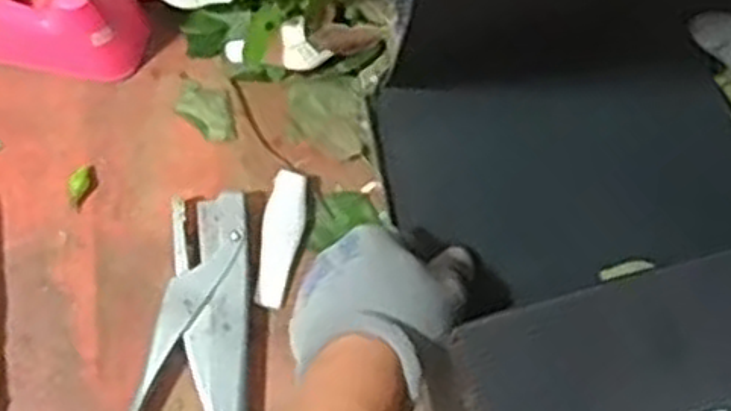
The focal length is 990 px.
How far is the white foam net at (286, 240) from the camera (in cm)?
64.7
